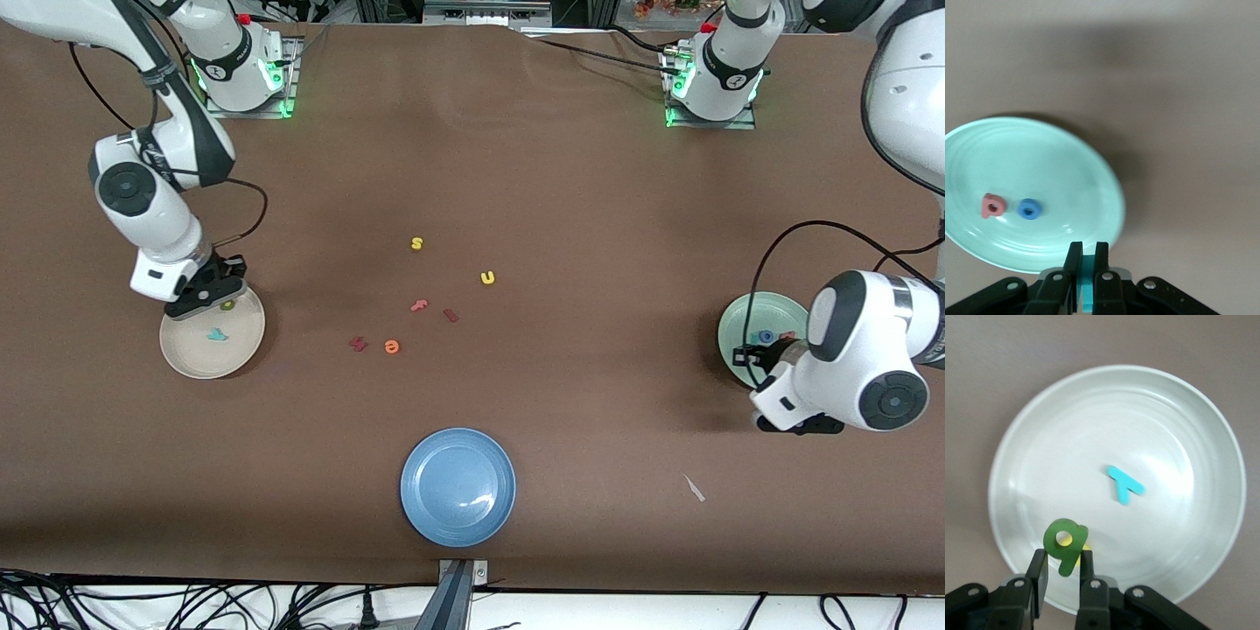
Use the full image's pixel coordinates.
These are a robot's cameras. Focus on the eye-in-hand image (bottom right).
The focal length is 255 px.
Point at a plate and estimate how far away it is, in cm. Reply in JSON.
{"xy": [1132, 413], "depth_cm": 20.3}
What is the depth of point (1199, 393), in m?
0.184
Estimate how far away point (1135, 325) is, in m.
0.201
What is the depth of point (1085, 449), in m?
0.205
